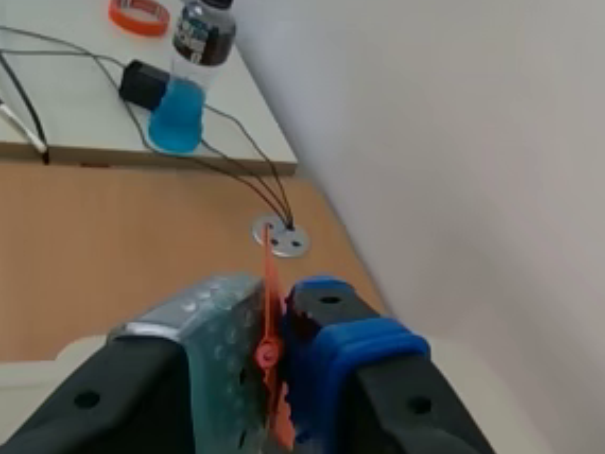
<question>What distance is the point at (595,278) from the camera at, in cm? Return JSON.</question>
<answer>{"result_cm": 75}</answer>
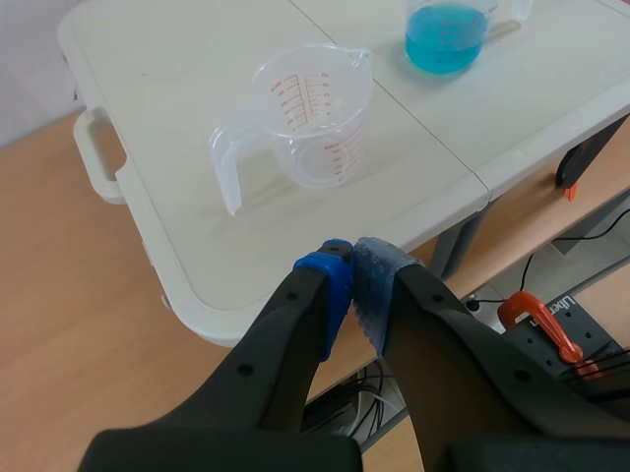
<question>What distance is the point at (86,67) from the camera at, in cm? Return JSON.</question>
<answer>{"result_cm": 45}</answer>
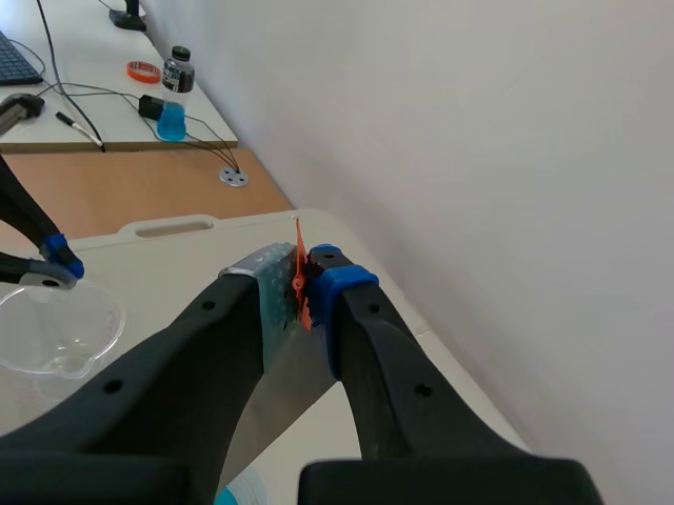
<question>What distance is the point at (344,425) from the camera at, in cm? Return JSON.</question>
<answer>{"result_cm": 44}</answer>
